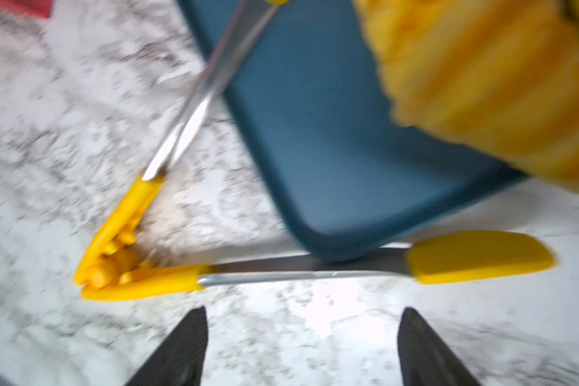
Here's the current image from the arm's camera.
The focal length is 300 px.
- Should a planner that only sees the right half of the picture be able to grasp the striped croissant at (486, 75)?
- yes
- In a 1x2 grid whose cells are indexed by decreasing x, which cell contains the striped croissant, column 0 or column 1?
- column 0
